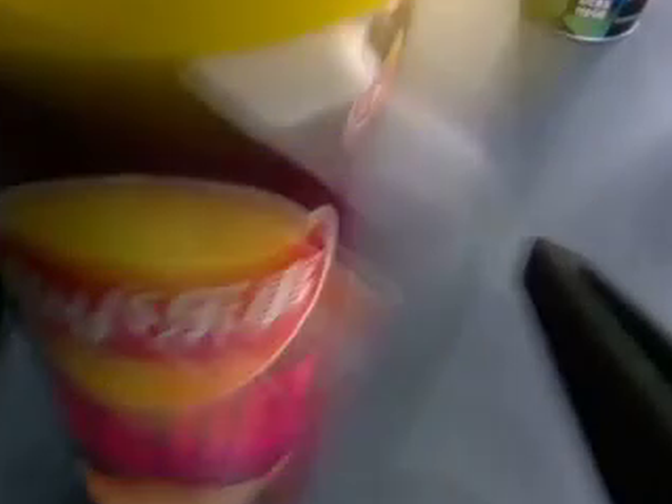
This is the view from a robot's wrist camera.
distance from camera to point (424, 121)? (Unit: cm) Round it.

~36 centimeters

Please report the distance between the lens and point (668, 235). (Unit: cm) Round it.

~33 centimeters

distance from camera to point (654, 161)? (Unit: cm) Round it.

~36 centimeters

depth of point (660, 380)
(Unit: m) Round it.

~0.10 meters

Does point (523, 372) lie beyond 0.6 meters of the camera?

no

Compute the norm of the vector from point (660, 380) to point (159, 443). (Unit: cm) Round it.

~7 centimeters

